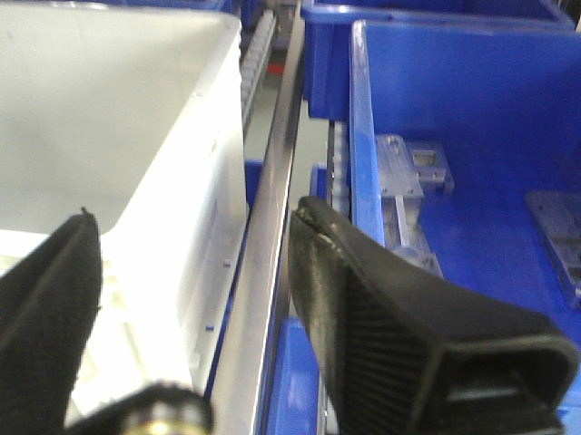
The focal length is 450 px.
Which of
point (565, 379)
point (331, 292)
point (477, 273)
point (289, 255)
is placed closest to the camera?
point (565, 379)

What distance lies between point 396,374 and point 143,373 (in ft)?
0.838

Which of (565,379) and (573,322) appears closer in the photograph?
(565,379)

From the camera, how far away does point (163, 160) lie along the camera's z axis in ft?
0.825

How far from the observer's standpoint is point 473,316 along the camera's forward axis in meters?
0.066

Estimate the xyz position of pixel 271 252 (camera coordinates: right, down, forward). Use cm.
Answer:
(-1.6, 4.9, 43.0)

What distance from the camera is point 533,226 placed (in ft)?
1.712

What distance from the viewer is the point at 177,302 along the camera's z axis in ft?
1.031

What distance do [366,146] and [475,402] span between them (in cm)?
29.6

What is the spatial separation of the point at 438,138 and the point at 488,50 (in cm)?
12.8

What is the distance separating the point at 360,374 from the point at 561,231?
50.9cm

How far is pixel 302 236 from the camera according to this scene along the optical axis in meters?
0.116

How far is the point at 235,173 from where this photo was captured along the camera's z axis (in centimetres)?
45.3

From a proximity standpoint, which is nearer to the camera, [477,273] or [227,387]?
[227,387]

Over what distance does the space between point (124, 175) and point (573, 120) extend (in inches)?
22.35

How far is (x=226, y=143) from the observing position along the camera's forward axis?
0.398 m

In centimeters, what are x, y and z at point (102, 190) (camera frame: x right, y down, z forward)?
(-22.4, -1.2, 54.3)

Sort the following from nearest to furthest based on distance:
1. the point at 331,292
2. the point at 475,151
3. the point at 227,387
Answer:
the point at 331,292
the point at 227,387
the point at 475,151

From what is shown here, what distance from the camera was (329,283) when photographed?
9.8 centimetres

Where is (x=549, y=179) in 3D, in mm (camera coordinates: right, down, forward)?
(339, -27, 588)

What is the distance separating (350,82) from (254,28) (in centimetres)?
56.8

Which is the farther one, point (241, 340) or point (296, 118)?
point (296, 118)

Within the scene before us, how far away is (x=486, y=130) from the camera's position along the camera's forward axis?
0.609m
